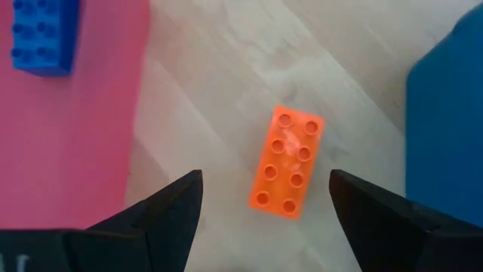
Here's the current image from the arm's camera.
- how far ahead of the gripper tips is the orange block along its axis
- Close to 3.5 centimetres.
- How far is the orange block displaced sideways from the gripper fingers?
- Roughly 1.8 centimetres right.
